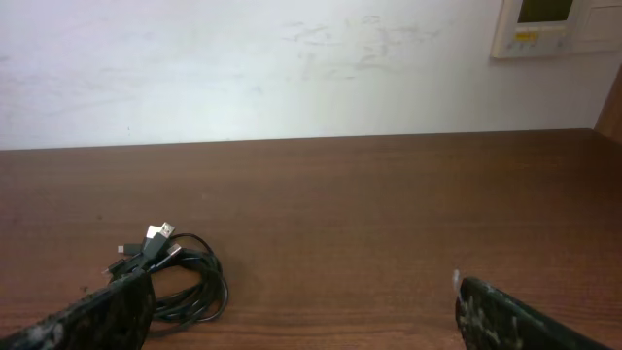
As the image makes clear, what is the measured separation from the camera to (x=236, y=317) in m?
0.280

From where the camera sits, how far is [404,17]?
0.531m

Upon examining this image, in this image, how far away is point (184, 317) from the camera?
0.279 metres

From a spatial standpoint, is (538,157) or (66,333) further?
(538,157)

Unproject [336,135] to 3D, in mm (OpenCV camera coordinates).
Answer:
(57, -77, 632)

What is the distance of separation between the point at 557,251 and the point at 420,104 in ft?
1.142

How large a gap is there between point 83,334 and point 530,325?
0.094 m

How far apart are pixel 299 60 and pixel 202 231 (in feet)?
1.132

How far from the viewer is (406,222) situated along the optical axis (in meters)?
0.390

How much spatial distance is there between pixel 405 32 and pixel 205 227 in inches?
17.95

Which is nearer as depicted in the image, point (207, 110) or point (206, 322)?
point (206, 322)

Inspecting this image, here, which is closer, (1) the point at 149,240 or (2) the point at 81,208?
(1) the point at 149,240

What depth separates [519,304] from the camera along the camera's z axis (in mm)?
73

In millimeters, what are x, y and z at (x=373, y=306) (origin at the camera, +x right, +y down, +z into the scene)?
(59, 120, 284)

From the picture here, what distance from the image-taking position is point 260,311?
284 millimetres

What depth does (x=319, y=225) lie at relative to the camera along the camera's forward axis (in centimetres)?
39.0

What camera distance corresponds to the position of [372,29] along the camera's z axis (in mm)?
540
